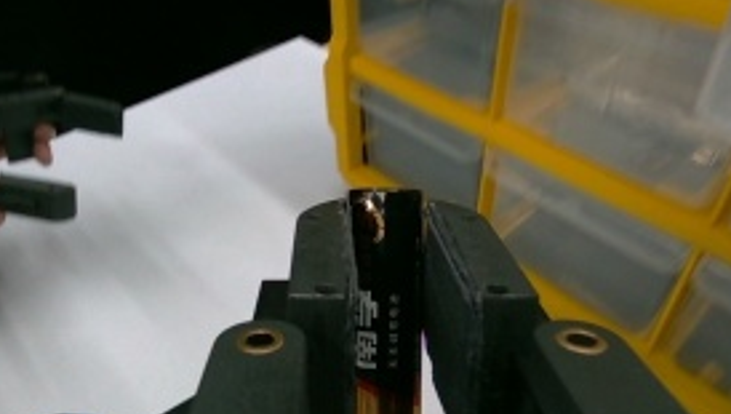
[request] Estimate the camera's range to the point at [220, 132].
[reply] 555 millimetres
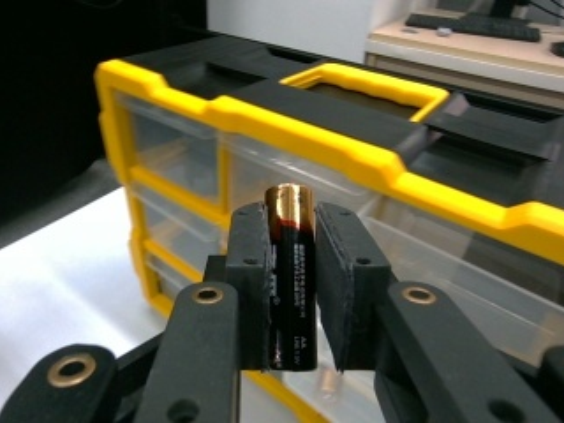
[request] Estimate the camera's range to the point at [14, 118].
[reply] 1216 millimetres
